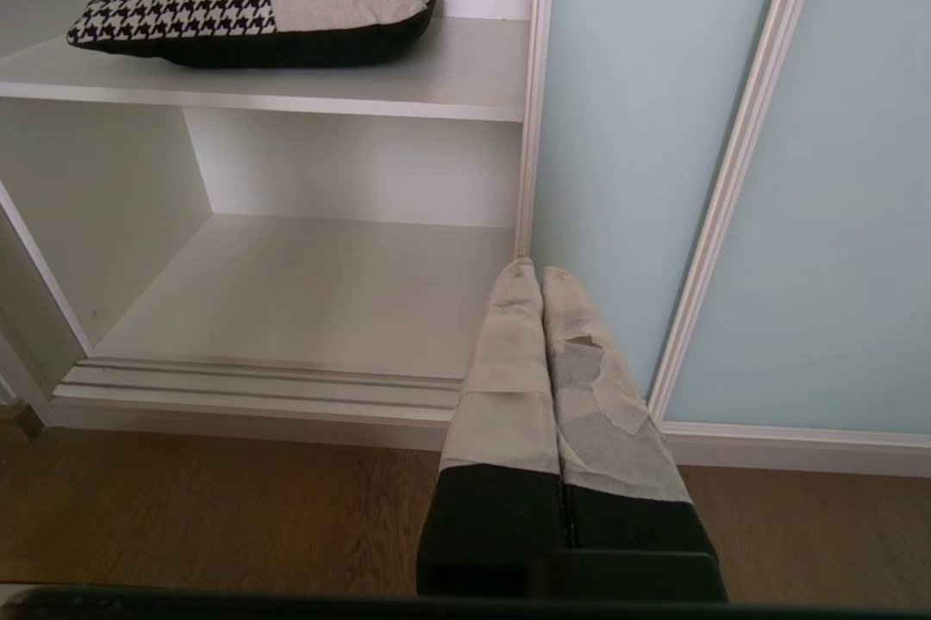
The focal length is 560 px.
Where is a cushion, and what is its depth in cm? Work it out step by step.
Location: (201, 33)
Opposite edges: (67, 34), (421, 34)
Apparent size = 421 - 67 = 354 px
Actual size ≈ 39.8 cm
Distance from the camera = focal length × actual size / apparent size = 560 × 39.8 / 354 = 63.0 cm
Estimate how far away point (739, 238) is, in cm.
62.1
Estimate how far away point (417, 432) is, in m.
0.847
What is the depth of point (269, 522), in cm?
77.3
